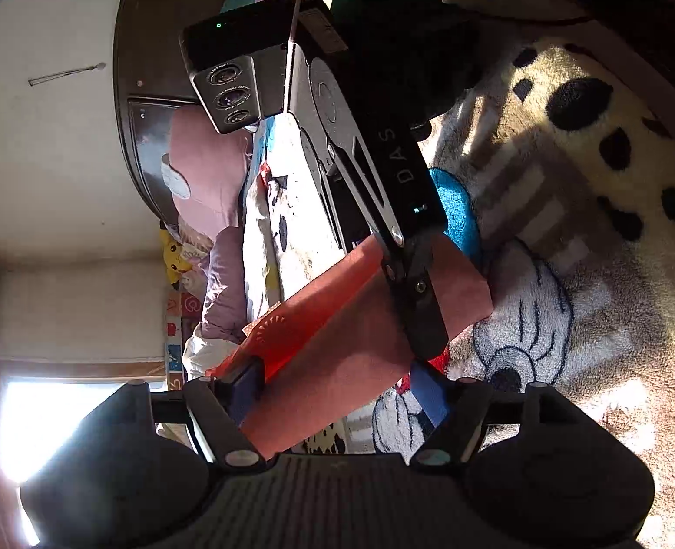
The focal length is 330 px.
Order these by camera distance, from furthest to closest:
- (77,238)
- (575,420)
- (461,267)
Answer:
(77,238) > (461,267) > (575,420)

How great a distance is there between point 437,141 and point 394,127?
0.115m

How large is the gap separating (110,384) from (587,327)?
212.0cm

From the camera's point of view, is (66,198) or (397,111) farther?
(66,198)

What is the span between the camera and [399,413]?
0.744 ft

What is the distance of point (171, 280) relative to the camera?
6.050 ft

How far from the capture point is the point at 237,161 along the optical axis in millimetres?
929

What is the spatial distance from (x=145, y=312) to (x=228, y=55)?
2.026m

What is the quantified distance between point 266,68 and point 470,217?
130 mm

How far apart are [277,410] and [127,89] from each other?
4.457 feet

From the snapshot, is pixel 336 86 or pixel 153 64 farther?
pixel 153 64

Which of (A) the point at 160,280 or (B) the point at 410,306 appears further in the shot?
(A) the point at 160,280

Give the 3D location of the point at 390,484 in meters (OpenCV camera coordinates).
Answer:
(0.010, 0.039, 0.051)

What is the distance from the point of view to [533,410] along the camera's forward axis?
0.069 meters

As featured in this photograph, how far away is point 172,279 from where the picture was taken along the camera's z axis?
1.841m

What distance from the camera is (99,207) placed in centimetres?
142.6

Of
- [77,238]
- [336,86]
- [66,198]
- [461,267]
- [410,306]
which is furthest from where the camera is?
[77,238]

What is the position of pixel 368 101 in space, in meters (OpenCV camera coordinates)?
(0.009, -0.052, 0.088)

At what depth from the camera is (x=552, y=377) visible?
0.116 m

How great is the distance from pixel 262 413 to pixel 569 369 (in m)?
0.133

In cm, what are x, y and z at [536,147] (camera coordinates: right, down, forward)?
(9.2, -6.0, 12.2)

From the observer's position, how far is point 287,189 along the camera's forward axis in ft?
1.692

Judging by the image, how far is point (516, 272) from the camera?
0.456 feet
